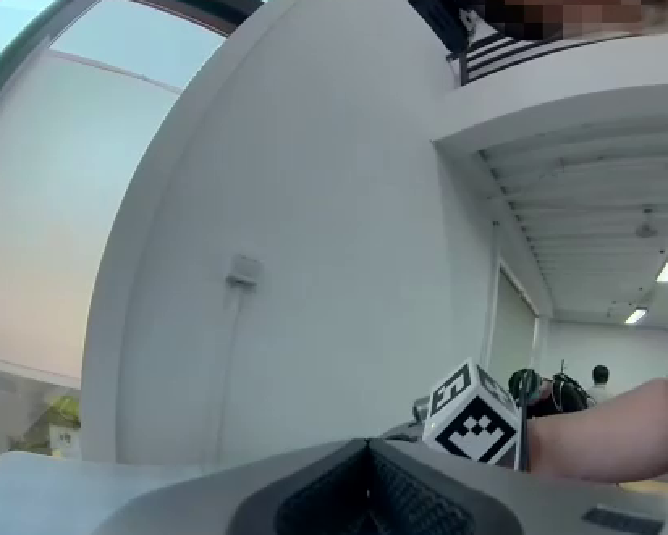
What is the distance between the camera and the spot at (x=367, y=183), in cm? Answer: 117.6 centimetres
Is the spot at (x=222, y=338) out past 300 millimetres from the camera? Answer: yep
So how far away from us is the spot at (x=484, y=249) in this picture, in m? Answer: 2.201 metres
